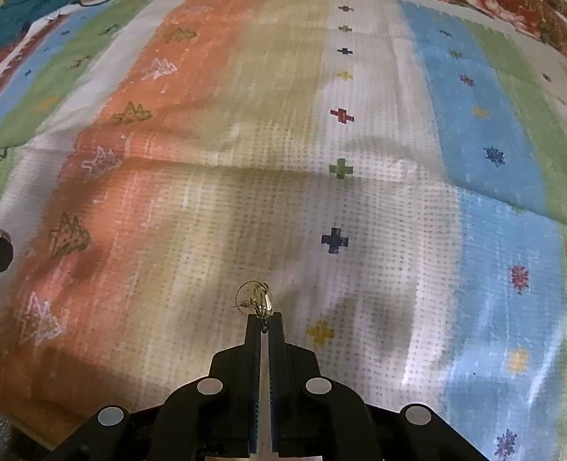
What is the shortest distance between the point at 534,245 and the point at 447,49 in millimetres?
268

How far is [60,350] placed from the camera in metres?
0.160

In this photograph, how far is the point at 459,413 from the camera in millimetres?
143

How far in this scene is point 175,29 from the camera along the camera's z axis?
32.2 centimetres

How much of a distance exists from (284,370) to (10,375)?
0.683 ft

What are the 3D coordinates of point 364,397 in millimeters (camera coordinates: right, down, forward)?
(45, 89, 149)

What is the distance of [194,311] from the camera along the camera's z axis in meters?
0.175

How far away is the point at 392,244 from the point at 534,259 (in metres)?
0.124

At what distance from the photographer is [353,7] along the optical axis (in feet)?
1.141

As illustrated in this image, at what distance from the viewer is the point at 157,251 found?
192 millimetres

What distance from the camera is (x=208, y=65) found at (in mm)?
282

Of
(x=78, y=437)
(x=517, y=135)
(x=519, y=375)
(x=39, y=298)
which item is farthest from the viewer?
(x=517, y=135)

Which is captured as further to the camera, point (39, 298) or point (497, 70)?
point (497, 70)

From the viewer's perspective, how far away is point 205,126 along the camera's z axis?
0.786ft

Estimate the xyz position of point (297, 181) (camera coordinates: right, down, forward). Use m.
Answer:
(0.009, -0.033, 0.211)

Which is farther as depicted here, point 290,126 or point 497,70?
point 497,70

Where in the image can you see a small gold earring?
(254, 298)

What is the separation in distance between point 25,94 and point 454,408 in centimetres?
55.4
